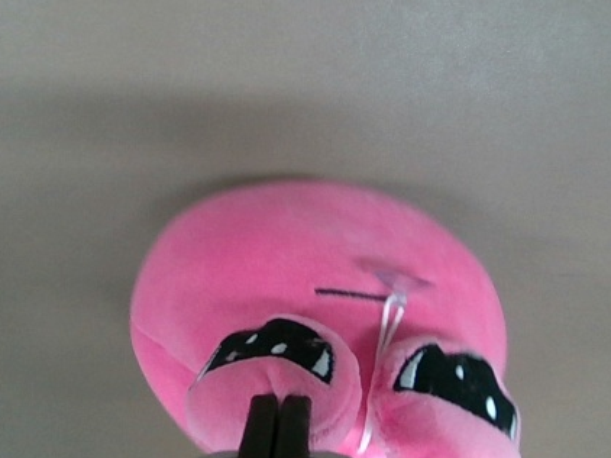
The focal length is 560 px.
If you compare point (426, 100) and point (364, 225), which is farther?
point (426, 100)

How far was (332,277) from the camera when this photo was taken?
0.25m

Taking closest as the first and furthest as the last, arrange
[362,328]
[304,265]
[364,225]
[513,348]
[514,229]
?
1. [362,328]
2. [304,265]
3. [364,225]
4. [514,229]
5. [513,348]

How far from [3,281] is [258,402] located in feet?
0.91

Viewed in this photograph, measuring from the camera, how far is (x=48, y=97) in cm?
33.0

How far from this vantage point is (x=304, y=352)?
169 mm

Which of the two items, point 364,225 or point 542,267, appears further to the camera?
point 542,267

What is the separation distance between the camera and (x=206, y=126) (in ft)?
1.09

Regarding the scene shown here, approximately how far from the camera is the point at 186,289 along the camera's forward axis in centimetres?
26.3

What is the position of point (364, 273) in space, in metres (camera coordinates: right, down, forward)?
(0.027, 0.020, 0.255)

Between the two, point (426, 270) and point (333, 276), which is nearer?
point (333, 276)

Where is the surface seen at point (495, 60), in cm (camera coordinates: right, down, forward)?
(10.8, -9.6, 31.4)

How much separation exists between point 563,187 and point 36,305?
340 millimetres

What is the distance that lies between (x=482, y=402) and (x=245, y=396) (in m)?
0.08

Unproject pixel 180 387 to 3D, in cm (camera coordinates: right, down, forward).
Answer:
(-5.7, 7.3, 25.8)

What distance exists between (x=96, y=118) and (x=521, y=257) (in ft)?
0.89

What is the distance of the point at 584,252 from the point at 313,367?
248 millimetres

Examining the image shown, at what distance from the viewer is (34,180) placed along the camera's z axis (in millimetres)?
344

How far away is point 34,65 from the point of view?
0.33 meters

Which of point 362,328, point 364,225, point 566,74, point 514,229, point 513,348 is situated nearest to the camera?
point 362,328

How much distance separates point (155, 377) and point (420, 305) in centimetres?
13.3

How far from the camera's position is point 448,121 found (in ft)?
1.06

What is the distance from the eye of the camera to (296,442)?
132mm
